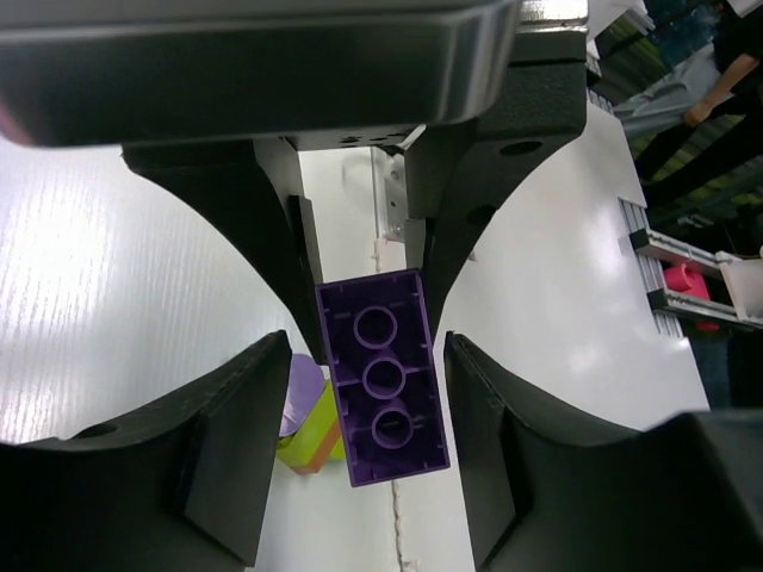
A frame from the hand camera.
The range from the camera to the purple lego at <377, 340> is 15 centimetres.
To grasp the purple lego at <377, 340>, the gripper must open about 3 centimetres.
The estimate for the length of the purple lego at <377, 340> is 6 centimetres.
